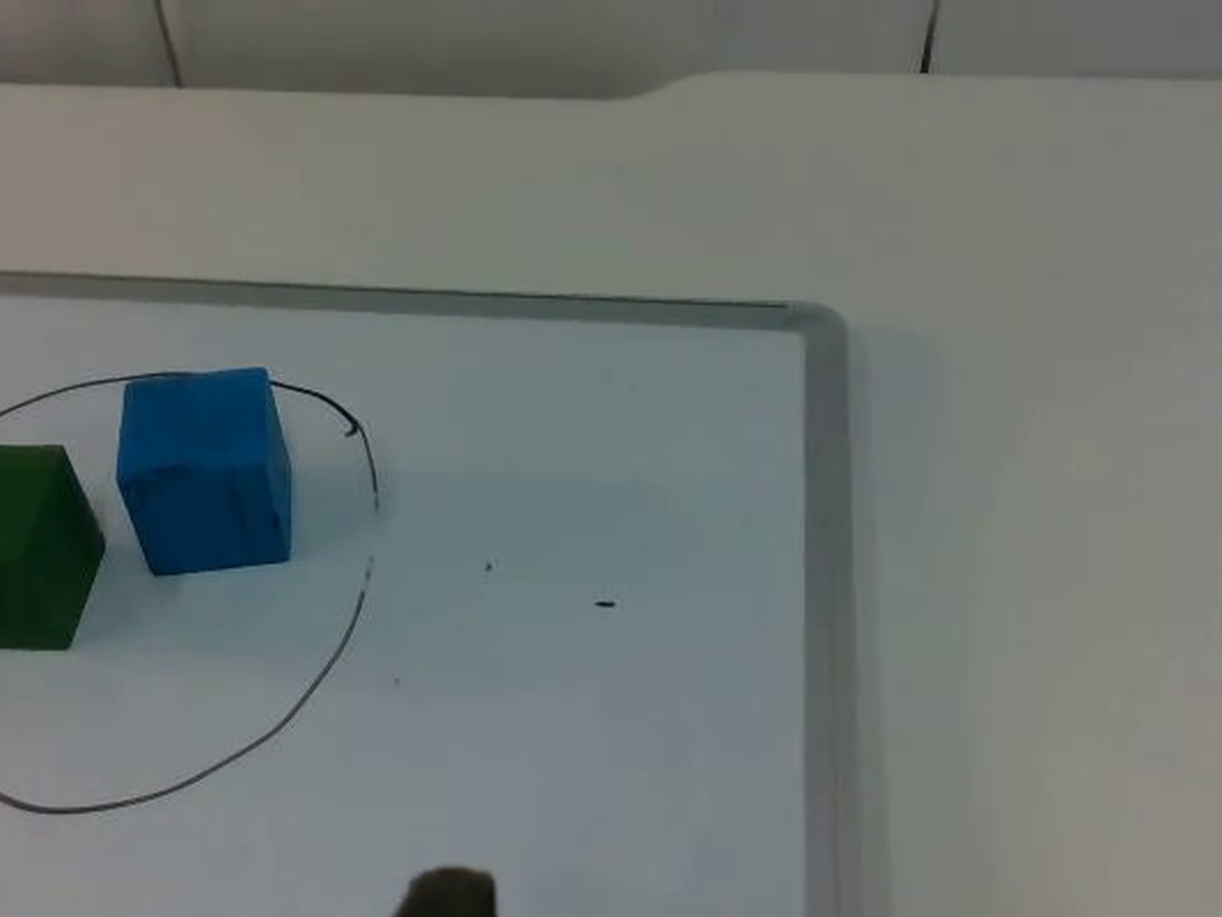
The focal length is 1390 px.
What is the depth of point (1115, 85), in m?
0.689
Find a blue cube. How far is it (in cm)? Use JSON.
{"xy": [202, 448], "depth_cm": 45.7}
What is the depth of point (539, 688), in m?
0.459
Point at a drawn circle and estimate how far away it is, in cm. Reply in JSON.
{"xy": [319, 670], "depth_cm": 46.8}
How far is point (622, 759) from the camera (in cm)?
44.0
